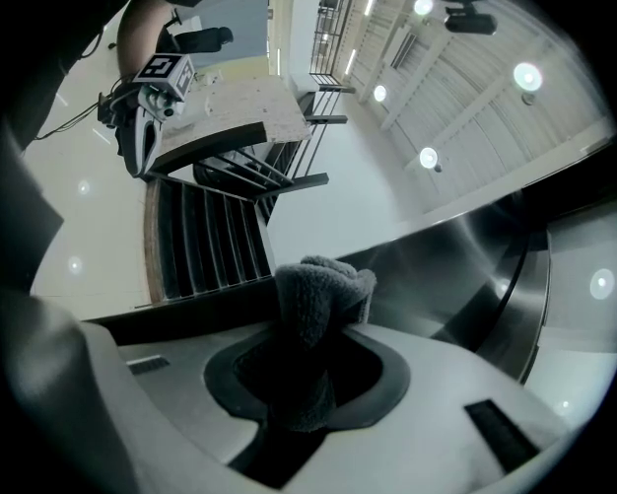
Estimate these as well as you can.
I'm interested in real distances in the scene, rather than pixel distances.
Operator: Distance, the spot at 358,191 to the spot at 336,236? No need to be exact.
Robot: 1.3 m
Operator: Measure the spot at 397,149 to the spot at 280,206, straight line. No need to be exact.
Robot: 4.1 m
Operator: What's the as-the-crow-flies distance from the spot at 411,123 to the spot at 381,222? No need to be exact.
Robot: 3.2 m
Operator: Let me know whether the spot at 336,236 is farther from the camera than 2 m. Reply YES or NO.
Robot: YES
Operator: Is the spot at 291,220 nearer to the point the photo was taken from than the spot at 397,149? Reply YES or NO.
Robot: YES
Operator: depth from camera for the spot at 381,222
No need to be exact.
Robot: 3.4 m
